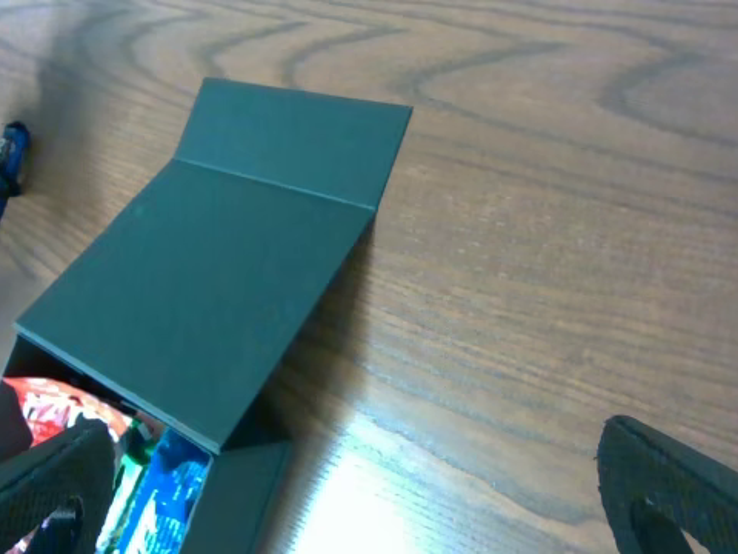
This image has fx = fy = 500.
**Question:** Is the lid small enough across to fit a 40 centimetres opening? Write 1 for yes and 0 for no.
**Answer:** 1

